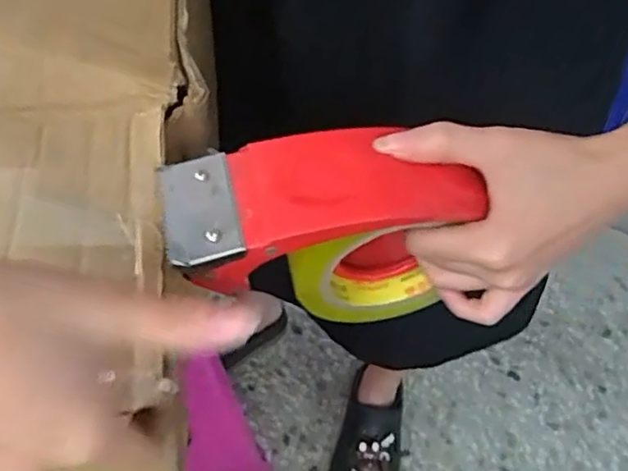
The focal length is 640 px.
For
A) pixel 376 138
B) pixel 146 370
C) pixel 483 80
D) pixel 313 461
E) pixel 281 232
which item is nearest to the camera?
pixel 146 370

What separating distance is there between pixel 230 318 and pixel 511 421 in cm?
95.1

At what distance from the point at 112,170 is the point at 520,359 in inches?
38.57

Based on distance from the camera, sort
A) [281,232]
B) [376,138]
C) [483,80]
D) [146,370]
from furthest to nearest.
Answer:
1. [483,80]
2. [376,138]
3. [281,232]
4. [146,370]

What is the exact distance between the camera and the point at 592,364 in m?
1.150

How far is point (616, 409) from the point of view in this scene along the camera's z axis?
1093 millimetres

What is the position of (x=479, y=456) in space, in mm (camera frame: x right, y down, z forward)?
(267, 358, 1033)

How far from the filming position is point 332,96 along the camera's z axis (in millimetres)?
492

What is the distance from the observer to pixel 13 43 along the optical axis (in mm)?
347

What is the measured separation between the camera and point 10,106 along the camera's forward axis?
1.091ft

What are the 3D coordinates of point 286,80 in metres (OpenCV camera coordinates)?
(-0.021, -0.119, 0.486)

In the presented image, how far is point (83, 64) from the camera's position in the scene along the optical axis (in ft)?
1.135

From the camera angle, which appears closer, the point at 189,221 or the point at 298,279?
the point at 189,221

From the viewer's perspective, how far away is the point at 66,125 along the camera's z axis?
0.329 metres

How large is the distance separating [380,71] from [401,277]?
17.6cm

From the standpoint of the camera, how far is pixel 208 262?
0.281m

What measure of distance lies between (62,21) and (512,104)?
0.293m

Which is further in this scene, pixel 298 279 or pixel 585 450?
pixel 585 450

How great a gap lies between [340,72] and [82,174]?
9.23 inches

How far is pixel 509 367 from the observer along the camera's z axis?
112.7 cm

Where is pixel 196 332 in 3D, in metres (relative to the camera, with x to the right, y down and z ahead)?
(-0.043, 0.035, 0.231)

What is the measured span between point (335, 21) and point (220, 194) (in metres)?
0.230
